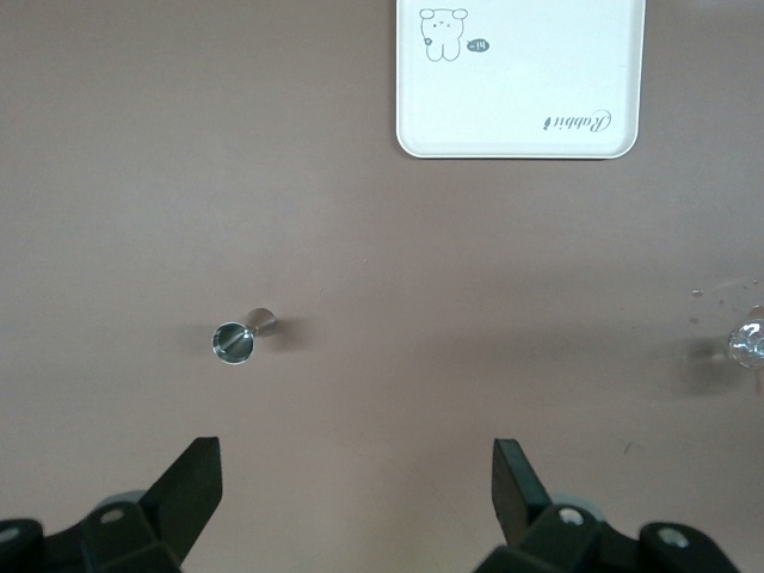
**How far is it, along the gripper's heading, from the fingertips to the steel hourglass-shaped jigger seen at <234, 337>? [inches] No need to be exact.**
14 in

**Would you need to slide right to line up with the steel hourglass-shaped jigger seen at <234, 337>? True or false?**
False

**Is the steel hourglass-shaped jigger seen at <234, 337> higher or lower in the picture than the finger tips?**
Higher

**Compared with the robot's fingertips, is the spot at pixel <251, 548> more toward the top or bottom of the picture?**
Bottom

